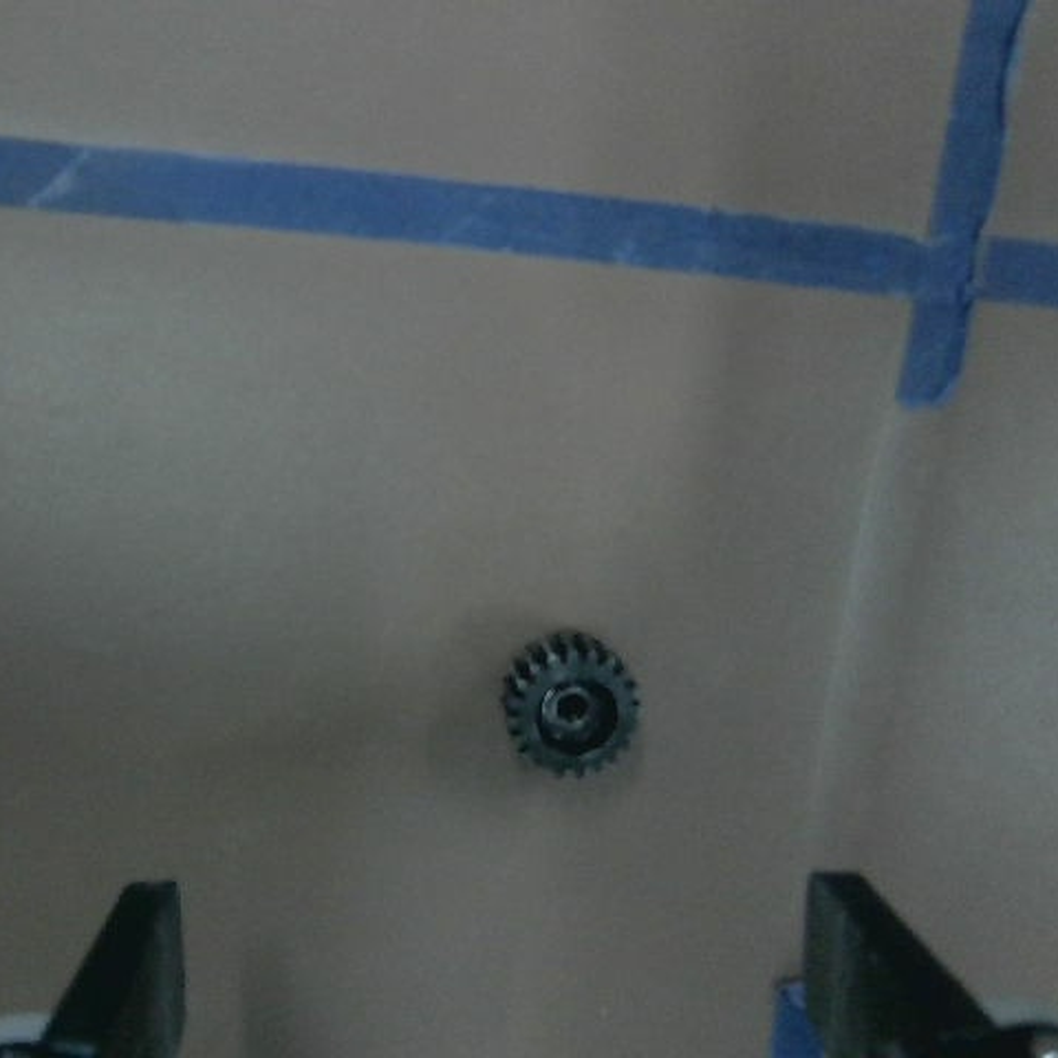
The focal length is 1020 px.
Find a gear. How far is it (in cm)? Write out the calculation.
Pixel: (569, 693)
Endpoints: (519, 655), (617, 753)
Apparent size = sqrt((617 - 519)^2 + (753 - 655)^2) = 139 px
Actual size: about 2.3 cm
Distance from the camera = focal length * actual size / apparent size = 1020 * 2.3 / 139 = 16.9 cm
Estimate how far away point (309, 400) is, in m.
0.162
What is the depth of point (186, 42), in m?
0.153
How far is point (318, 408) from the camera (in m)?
0.162
